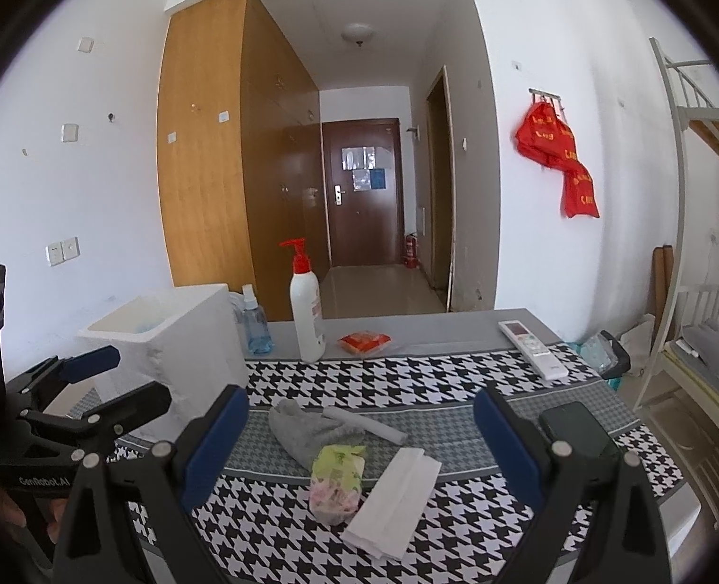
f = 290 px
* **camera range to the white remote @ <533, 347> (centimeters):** 41
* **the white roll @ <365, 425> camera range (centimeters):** 31
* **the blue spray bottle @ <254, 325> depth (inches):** 19
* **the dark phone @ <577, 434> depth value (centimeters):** 23
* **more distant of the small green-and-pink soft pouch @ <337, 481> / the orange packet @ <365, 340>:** orange packet
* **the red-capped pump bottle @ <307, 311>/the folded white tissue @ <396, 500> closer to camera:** folded white tissue
